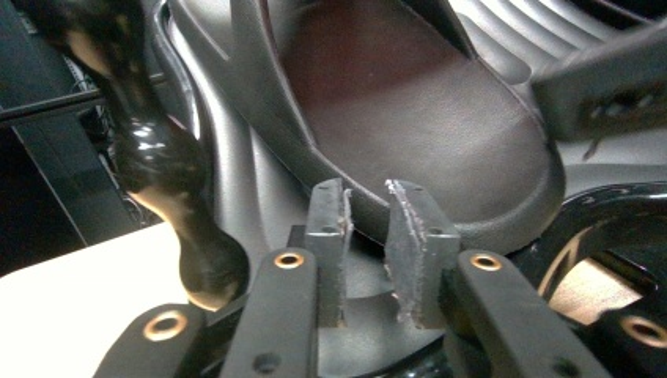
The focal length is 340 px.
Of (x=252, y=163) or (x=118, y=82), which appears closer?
(x=118, y=82)

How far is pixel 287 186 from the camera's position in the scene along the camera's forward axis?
0.480ft

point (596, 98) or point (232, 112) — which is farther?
point (232, 112)

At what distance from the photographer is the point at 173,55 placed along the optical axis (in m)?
0.193

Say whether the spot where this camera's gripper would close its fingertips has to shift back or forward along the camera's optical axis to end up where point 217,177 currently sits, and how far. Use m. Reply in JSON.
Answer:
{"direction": "forward", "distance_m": 0.035}

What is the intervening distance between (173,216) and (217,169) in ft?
0.278

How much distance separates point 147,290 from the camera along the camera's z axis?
1.037 feet

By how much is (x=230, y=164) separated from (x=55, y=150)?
1399 millimetres

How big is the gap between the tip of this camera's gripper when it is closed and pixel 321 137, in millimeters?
31

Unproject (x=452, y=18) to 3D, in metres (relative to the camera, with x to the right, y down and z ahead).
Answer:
(0.052, -0.075, 0.148)

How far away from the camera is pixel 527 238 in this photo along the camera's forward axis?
10.6cm

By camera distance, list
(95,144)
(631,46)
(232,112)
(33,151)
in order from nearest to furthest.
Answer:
(631,46)
(232,112)
(33,151)
(95,144)

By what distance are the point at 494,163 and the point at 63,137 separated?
1482 millimetres

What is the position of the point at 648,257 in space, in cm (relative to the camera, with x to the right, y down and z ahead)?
(20.5, 4.4, 22.1)

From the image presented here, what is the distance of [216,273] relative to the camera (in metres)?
0.077

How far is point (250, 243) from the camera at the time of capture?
0.126m

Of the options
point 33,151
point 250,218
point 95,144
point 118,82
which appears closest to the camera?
point 118,82

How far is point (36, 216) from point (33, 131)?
298mm

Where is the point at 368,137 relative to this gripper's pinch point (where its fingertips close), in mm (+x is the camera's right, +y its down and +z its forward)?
(4, -27, 15)

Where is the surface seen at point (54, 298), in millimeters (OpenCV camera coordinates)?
(-277, 108, 336)

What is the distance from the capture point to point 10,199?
3.731ft

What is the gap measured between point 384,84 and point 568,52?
0.136 m

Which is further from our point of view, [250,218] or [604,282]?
[604,282]

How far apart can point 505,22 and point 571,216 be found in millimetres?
162

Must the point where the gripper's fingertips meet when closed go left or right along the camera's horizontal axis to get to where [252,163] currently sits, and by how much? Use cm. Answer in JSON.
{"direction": "left", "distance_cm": 4.6}

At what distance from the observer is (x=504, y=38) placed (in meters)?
0.214

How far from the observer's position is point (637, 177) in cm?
14.0
